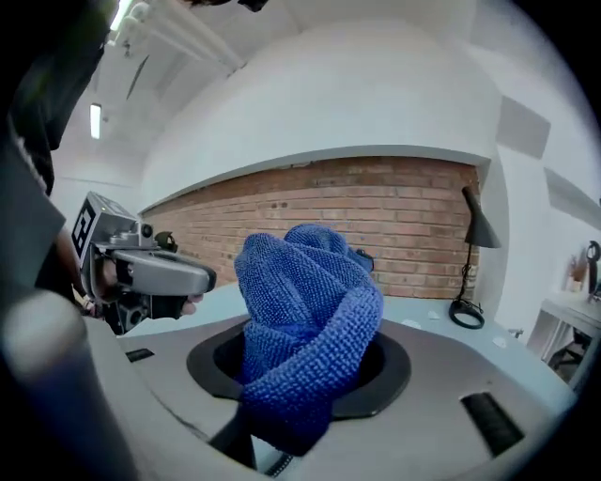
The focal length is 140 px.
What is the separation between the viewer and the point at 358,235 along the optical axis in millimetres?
658

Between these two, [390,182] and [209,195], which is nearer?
[390,182]

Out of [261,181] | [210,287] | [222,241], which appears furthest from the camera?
[222,241]

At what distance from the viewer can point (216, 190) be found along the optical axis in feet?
3.61

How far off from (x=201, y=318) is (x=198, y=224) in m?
1.16

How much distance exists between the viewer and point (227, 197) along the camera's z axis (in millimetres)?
1034

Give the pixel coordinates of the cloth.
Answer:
(305, 328)

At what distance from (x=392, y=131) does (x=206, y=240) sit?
1.52 m

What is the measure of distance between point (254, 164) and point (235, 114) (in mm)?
563

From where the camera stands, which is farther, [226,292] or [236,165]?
[236,165]

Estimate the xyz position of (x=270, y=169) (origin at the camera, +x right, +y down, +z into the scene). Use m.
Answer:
(-0.190, -0.456, 0.863)

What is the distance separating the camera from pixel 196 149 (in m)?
1.04

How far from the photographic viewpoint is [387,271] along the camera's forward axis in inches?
23.67

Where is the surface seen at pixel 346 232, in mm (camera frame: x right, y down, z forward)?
(228, -33, 682)

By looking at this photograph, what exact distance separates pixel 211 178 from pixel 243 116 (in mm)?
530

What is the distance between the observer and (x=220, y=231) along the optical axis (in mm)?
1072

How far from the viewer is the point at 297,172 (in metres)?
0.79

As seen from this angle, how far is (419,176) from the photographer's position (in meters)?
0.53
